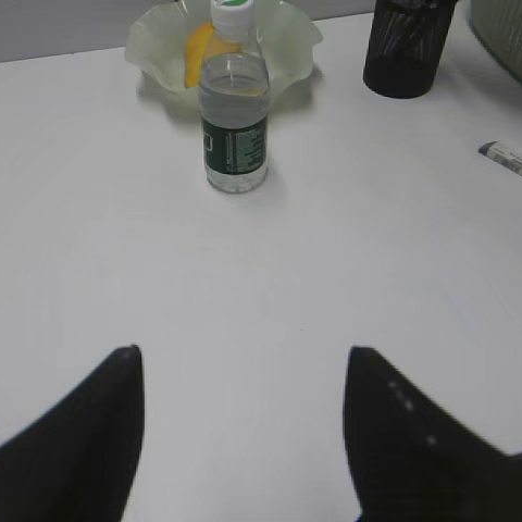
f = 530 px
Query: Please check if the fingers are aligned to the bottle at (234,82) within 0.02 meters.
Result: No.
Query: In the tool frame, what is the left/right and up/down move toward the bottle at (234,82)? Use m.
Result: Left: 0.002 meters and up: 0.039 meters.
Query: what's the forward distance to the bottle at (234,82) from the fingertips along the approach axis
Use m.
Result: ~0.337 meters.
